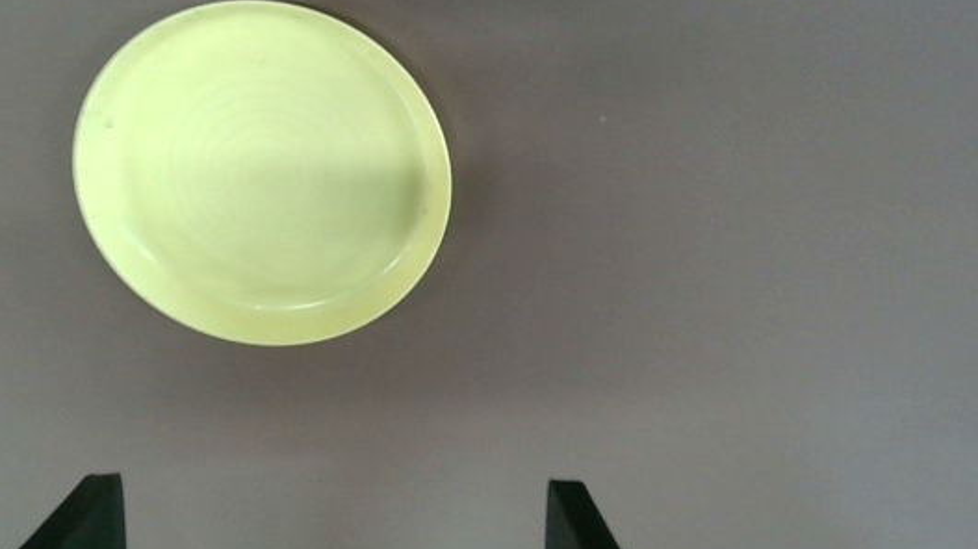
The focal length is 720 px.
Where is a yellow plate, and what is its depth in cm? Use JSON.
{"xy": [262, 164], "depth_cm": 36.5}
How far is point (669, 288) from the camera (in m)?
0.40
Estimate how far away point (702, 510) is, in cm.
47.9
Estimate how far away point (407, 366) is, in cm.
42.5
